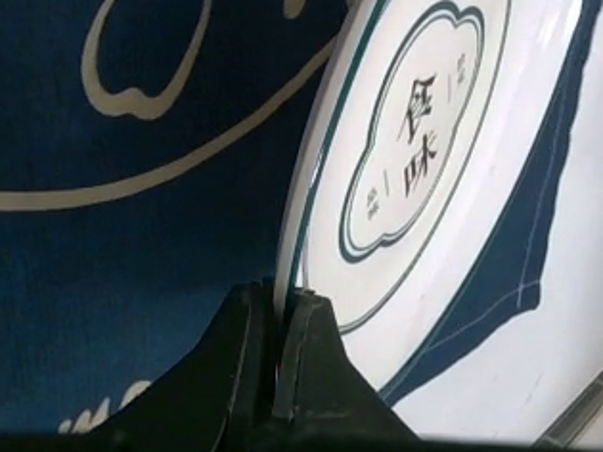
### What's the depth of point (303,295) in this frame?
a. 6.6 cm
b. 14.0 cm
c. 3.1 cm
b

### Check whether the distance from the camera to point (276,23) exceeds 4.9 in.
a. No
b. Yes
b

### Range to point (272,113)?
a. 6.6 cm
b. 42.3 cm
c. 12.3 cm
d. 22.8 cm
d

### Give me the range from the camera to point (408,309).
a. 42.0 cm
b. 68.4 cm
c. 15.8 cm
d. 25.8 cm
d

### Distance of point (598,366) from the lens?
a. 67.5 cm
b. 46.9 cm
a

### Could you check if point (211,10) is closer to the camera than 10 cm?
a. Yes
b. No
b

